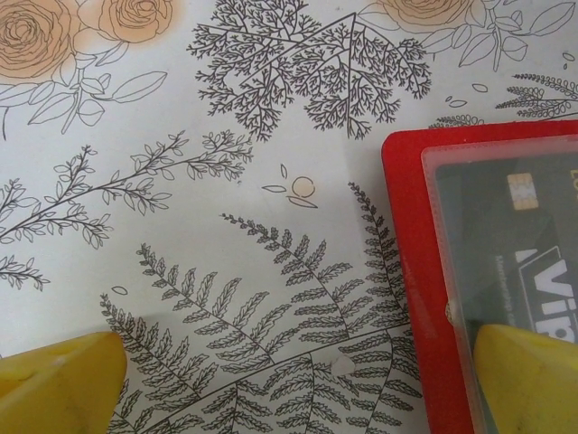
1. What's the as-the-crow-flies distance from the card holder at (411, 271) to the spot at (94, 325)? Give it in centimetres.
9.9cm.
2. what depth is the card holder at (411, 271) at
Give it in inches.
3.9in.
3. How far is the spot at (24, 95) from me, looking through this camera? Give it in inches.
4.8in.
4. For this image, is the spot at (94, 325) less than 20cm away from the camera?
Yes.
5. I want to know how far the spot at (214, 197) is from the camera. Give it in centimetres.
11.7cm.
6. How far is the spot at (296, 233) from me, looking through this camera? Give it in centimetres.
11.5cm.
